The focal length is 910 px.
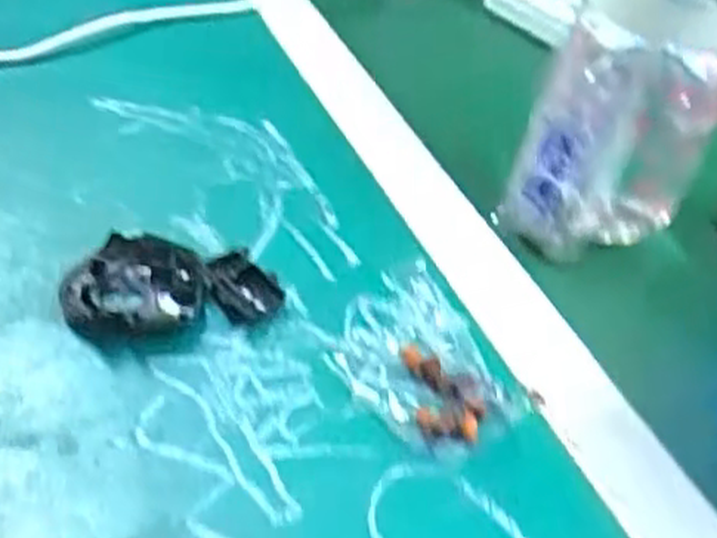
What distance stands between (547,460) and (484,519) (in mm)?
38

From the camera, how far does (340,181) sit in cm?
48.3

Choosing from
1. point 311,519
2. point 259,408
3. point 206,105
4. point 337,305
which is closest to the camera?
point 311,519

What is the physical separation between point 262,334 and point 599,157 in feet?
0.60

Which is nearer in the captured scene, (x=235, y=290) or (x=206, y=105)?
(x=235, y=290)

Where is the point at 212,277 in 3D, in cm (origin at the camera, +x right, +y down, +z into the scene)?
(-6.6, 0.4, 41.0)

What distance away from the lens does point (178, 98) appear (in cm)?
52.8

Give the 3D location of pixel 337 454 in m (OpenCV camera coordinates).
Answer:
(-0.008, 0.073, 0.357)

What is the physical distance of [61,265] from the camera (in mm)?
422

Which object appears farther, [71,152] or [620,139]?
[71,152]

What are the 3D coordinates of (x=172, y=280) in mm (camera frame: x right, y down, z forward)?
(-84, 5, 409)

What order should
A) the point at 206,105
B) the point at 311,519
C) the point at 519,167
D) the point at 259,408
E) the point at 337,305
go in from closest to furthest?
the point at 311,519
the point at 259,408
the point at 337,305
the point at 519,167
the point at 206,105

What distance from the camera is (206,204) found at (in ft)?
1.49

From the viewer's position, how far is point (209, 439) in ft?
1.17

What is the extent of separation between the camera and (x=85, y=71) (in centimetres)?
53.5

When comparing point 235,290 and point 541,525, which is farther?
point 235,290

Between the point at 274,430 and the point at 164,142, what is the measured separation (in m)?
0.20

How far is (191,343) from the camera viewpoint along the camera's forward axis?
1.281 feet

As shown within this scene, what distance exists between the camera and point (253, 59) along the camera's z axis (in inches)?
22.59

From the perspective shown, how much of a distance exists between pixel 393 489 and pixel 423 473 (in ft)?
0.04

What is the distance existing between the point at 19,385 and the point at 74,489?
59mm

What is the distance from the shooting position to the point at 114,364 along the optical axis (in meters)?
0.38

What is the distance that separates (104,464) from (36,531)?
0.04m
